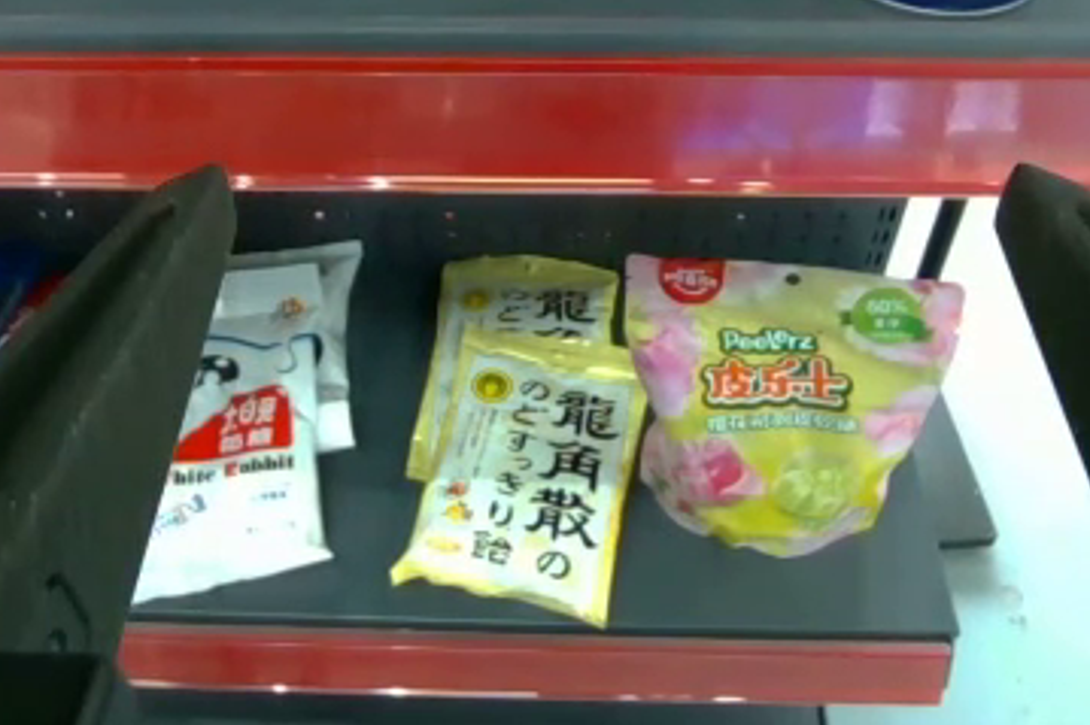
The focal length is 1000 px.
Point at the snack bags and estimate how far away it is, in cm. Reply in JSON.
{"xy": [538, 447], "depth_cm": 67.6}
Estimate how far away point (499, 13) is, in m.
0.294
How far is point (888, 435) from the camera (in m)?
0.605
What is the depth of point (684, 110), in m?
0.289
